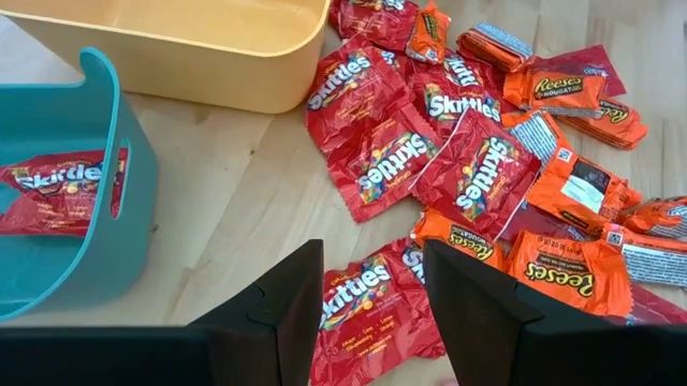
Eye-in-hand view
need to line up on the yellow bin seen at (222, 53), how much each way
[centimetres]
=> 8.0 centimetres to the left and 6.5 centimetres up
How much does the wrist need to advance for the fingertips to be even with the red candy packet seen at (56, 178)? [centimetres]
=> 11.6 centimetres
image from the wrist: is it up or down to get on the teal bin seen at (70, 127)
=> Up
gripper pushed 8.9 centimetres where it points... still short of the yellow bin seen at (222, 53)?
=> Yes
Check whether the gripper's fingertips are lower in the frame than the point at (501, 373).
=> No
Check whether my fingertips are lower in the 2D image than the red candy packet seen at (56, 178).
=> Yes
